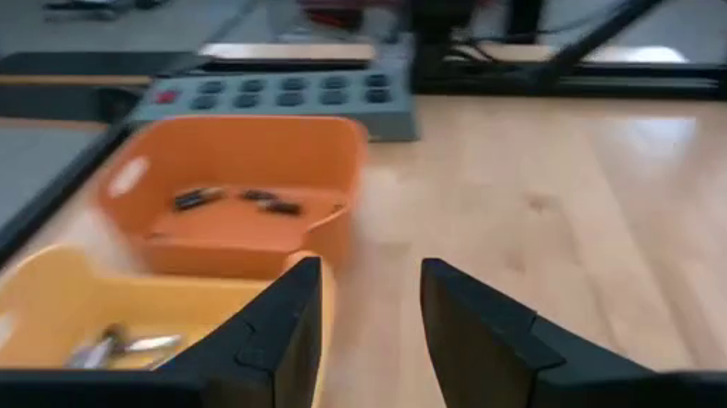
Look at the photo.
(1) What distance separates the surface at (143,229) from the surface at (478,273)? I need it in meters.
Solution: 0.288 meters.
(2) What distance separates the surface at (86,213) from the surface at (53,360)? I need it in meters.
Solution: 0.183 meters.
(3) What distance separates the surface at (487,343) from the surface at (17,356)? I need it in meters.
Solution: 0.313 meters.
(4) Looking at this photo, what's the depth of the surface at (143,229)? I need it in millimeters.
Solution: 394 millimeters.
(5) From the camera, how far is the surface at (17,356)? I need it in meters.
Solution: 0.269 meters.
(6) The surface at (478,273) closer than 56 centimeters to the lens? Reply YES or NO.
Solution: YES.
